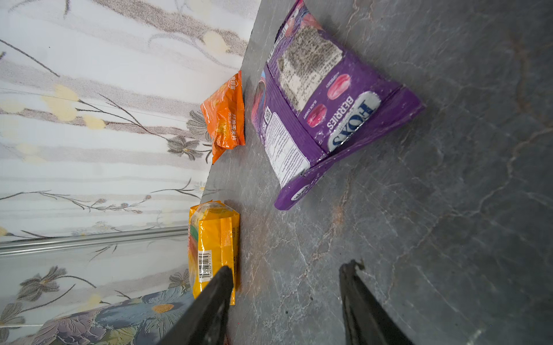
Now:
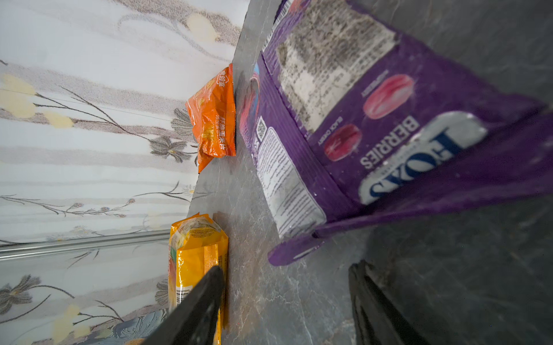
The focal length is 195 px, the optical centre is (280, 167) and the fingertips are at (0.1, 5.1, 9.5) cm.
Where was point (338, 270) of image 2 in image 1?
[320, 202]
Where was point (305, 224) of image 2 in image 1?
[298, 173]
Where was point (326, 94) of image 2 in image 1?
[307, 87]
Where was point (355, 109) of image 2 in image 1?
[323, 95]
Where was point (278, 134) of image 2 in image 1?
[279, 116]
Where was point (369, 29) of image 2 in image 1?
[330, 49]
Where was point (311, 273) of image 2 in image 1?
[303, 213]
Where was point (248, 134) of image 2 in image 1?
[258, 121]
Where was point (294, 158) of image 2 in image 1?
[289, 130]
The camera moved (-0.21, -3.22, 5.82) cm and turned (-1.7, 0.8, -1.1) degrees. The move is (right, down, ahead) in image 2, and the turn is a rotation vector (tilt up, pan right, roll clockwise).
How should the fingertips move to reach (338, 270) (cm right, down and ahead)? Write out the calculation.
Match in image 1: (320, 202)
Lens distortion: small
Without the rotation = (320, 202) rotated by (1.7, -0.8, 1.1) degrees = (316, 197)
Disparity in y = 197 - 270 = -73 px
Pixels from centre = 197 - 167 = 30 px
Depth = (focal length · move down - pixels from centre · move ahead) / disparity = (195 · (-3.22) - 30 · 5.82) / (-73) = (-627.9 - 174.6) / (-73) = -802.5 / (-73) = 11.0 cm
Right of the camera ≈ 3.3 cm
Down from the camera ≈ 5.4 cm
From the fingertips = (right, down, depth) - fingertips = (3.3, 5.4, 11.0) - (0.1, 5.1, 9.5) = (3.2, 0.3, 1.5) cm
Between the fingers? maybe
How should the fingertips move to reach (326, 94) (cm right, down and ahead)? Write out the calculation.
Match in image 1: (307, 87)
Lens distortion: small
Without the rotation = (307, 87) rotated by (1.7, -0.8, 1.1) degrees = (306, 81)
Disparity in x = 306 - 326 = -20 px
Pixels from centre = 306 - 280 = 26 px
Depth = (focal length · move right - pixels from centre · move ahead) / disparity = (195 · (-0.21) - 26 · 5.82) / (-20) = (-40.95 - 151.32) / (-20) = -192.27 / (-20) = 9.6 cm
Right of the camera ≈ 2.2 cm
Down from the camera ≈ -3.4 cm
From the fingertips = (right, down, depth) - fingertips = (2.2, -3.4, 9.6) - (0.1, 5.1, 9.5) = (2.1, -8.5, 0.1) cm
Between the fingers? no
